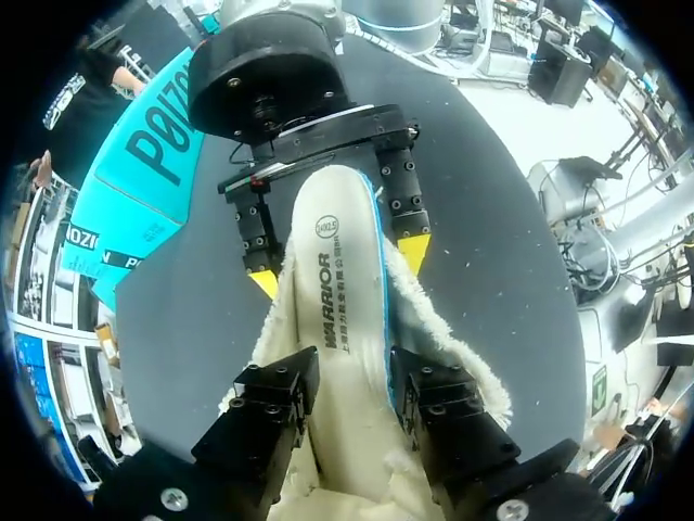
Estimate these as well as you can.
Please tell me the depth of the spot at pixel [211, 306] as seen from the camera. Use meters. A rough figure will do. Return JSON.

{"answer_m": 0.24}

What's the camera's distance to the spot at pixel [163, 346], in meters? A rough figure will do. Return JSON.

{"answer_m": 0.24}

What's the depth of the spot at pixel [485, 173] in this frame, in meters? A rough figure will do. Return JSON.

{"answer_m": 0.21}

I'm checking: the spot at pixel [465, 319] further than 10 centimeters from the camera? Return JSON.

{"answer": true}

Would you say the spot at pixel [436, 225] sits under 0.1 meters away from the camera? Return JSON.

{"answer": false}

